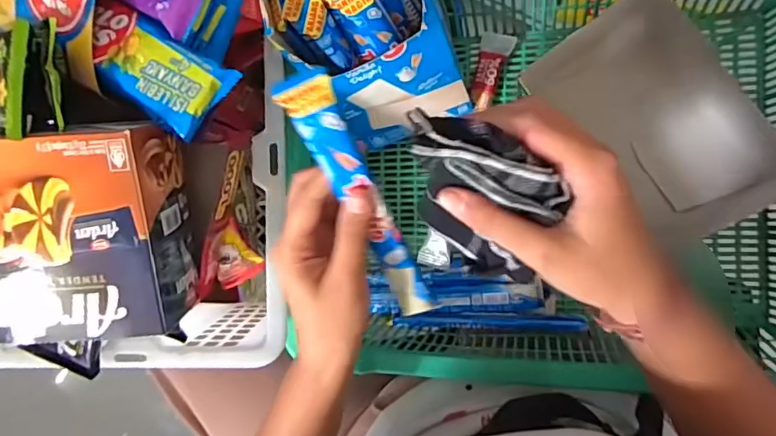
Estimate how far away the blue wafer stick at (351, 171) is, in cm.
30.6
